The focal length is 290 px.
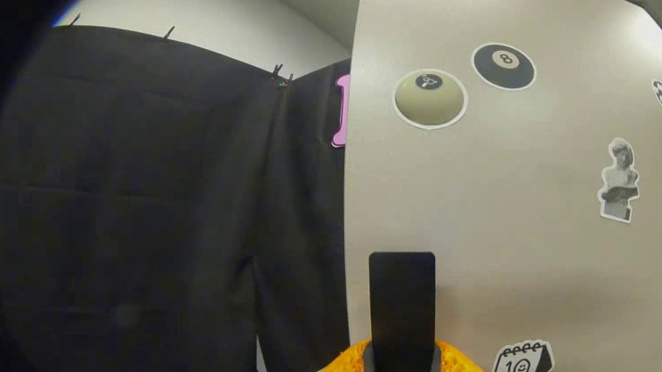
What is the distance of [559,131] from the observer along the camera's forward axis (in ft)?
0.406

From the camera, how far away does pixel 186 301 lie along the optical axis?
2.500 feet

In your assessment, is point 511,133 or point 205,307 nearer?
point 511,133

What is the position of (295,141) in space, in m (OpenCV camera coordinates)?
(-0.126, -0.174, 0.996)

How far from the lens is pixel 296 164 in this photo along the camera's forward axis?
97.6 centimetres

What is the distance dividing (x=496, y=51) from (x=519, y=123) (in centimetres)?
6.0

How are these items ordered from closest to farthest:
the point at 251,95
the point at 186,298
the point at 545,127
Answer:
the point at 545,127 < the point at 186,298 < the point at 251,95

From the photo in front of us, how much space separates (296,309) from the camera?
2.828 ft

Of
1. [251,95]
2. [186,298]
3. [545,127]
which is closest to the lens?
[545,127]

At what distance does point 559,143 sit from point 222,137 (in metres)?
1.019

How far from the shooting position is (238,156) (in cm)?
102.1

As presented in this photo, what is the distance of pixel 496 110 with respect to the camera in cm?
13.7

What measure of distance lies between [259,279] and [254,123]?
0.648 metres

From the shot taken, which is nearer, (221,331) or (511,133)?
(511,133)

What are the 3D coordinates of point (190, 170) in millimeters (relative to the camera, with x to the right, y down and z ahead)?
(-462, -72, 877)

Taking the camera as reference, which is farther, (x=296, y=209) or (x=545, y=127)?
(x=296, y=209)

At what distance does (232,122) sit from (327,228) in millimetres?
579

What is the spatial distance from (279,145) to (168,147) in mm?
404

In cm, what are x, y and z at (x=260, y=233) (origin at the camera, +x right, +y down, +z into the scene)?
(-25.4, 18.1, 99.7)

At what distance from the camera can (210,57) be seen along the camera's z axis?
0.935 meters

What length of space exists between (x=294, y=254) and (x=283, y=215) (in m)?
0.153

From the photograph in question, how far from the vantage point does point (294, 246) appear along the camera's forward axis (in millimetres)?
909

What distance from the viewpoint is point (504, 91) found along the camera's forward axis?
13.7 centimetres
